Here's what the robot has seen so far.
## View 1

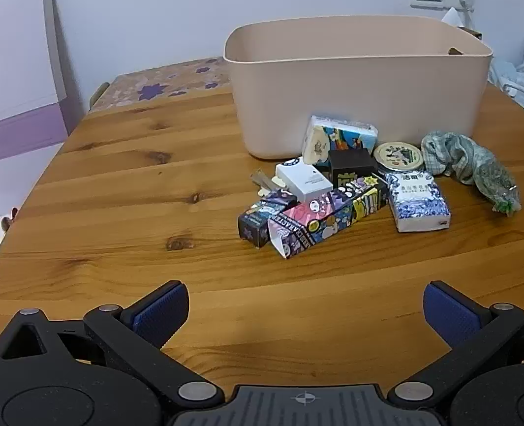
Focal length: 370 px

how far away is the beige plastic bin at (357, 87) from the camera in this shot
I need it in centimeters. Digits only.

32.8

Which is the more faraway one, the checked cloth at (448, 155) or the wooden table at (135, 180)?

wooden table

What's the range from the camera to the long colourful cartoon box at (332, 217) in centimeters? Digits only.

30.0

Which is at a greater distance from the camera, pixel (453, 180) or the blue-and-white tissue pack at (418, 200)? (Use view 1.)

pixel (453, 180)

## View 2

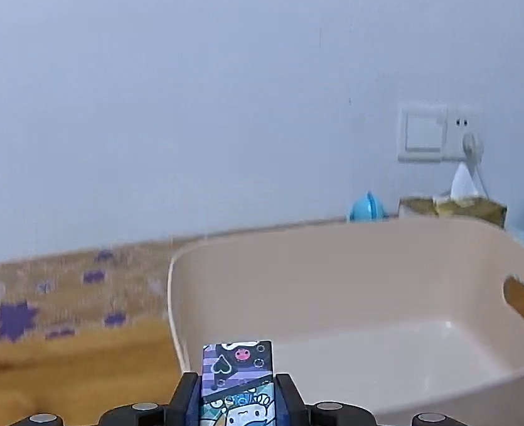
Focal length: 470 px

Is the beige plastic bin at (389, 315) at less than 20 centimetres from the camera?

No.

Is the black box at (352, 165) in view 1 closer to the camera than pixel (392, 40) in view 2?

Yes.

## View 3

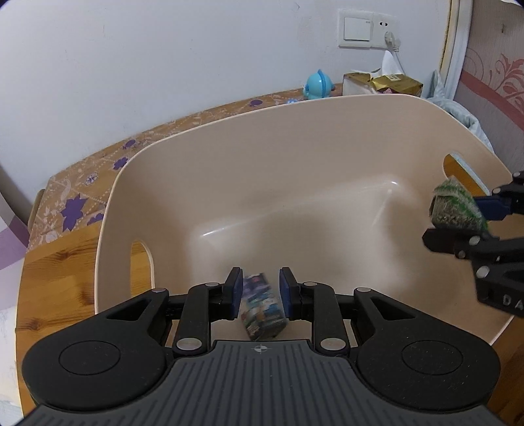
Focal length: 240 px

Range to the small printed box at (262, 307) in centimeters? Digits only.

18.1

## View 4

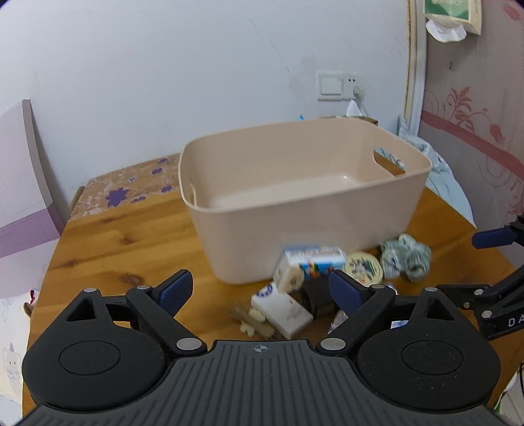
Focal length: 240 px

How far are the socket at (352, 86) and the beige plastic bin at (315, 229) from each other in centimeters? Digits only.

62.5

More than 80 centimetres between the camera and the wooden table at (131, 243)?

No.

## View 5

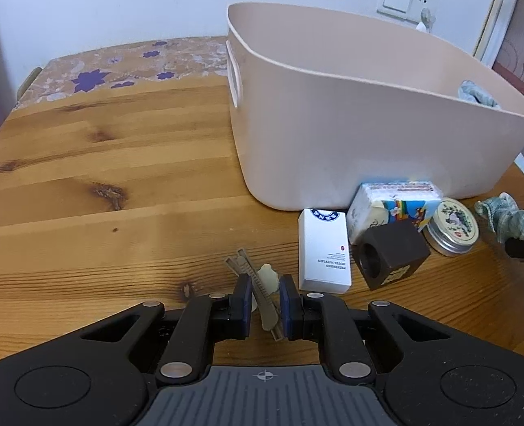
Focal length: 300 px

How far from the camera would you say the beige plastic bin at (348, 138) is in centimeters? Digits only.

16.6

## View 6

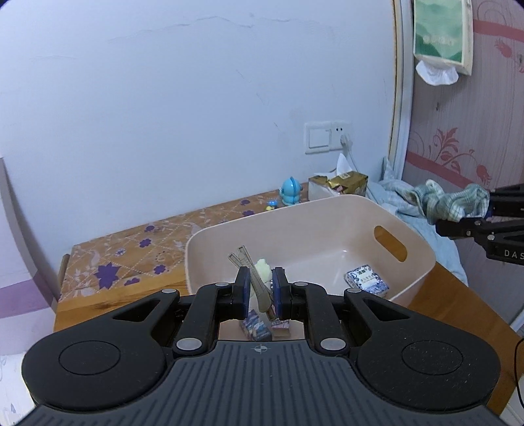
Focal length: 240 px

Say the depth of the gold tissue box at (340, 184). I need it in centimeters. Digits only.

54.8

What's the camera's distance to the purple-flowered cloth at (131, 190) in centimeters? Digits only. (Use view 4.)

47.8

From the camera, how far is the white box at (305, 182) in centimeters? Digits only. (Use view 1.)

34.4

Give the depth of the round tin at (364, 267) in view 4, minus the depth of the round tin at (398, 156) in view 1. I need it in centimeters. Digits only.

-9.2

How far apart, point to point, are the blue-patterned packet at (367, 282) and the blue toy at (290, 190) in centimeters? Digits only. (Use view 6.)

29.8

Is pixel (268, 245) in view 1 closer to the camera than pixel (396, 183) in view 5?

No.

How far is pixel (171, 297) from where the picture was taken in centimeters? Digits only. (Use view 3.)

9.5

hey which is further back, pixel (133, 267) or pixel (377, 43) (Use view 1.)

pixel (377, 43)

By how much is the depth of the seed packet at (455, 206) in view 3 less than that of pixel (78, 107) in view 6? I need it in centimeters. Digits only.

25.0

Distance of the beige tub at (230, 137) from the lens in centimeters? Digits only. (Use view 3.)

19.2

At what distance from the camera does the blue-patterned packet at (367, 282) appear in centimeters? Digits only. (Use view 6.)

35.2

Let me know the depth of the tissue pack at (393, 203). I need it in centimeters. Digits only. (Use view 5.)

19.0

